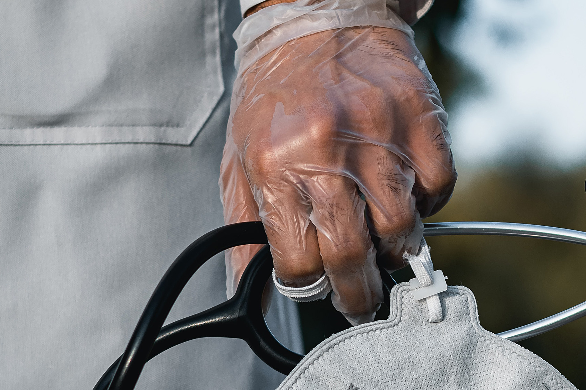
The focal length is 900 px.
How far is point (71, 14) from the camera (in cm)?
49.1
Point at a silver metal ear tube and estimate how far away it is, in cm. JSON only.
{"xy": [560, 235], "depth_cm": 46.0}
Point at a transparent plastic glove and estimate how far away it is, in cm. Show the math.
Position in the image: (338, 159)
Opposite edges: (333, 302), (348, 29)
Span in the image = √((348 − 333)² + (302 − 29)²) = 273 px
Real span ≈ 12.3 cm
Depth = focal length × real span / span in the image = 900 × 12.3 / 273 = 40.5 cm
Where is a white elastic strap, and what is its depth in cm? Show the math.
Position in the image: (428, 280)
Opposite edges: (420, 243), (439, 322)
Span in the image = √((439 − 420)² + (322 − 243)²) = 81 px
Real span ≈ 3.7 cm
Depth = focal length × real span / span in the image = 900 × 3.7 / 81 = 41.1 cm
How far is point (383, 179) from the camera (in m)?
0.40
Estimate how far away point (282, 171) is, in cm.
39.5
